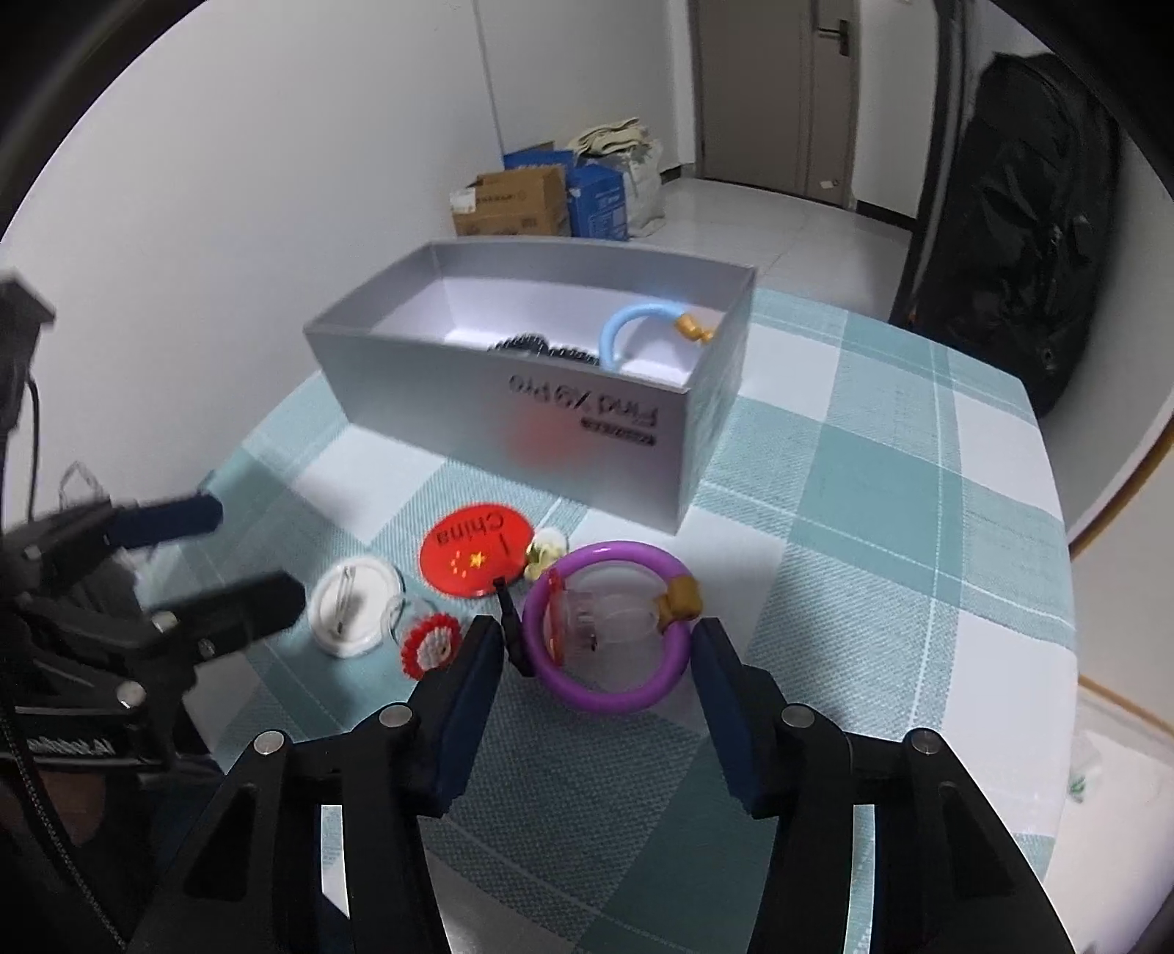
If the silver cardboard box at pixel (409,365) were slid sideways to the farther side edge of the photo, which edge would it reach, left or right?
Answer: right
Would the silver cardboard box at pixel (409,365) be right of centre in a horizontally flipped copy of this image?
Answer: yes
